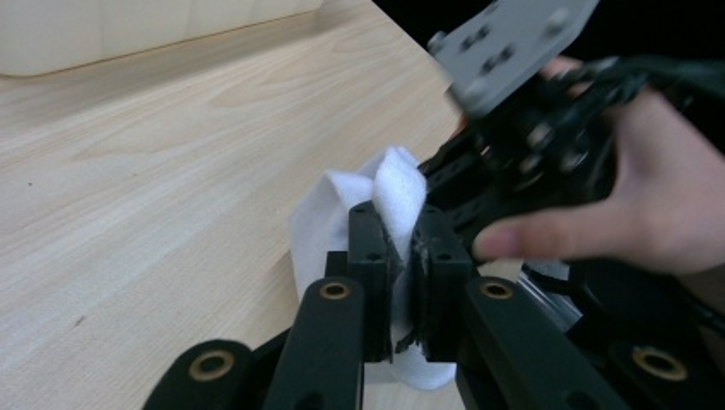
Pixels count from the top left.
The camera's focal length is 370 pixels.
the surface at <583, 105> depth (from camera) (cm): 14
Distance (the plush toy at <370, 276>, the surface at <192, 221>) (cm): not in the image
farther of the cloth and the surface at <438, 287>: cloth
